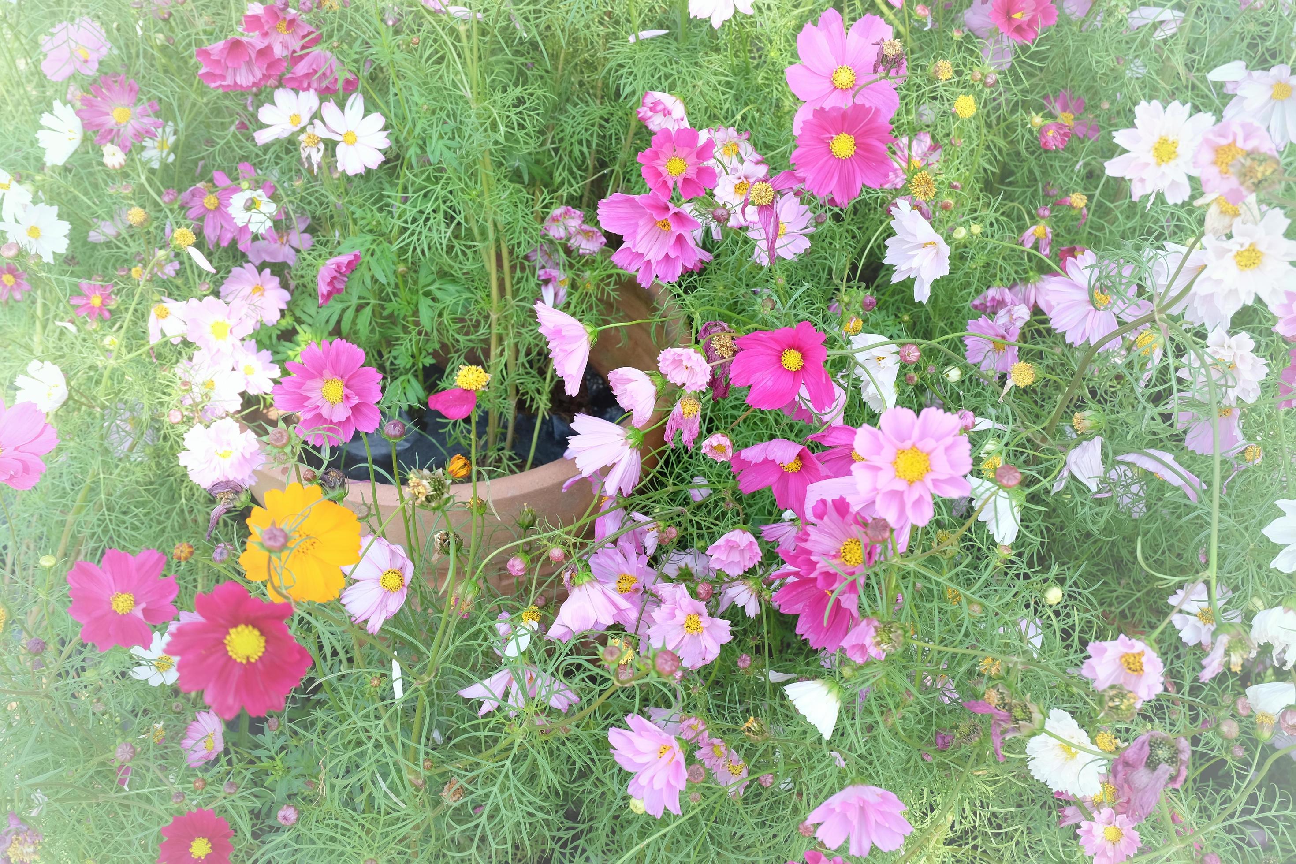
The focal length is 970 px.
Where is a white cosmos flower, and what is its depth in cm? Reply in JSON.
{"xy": [1160, 149], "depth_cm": 62.5}
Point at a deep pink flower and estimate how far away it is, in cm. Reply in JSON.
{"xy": [239, 652], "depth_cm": 51.7}
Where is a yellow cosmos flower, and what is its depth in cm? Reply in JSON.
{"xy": [303, 544], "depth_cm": 55.9}
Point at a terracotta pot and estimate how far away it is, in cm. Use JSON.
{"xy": [531, 479], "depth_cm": 82.4}
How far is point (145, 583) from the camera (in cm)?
63.6
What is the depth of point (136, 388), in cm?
85.6
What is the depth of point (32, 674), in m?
0.727
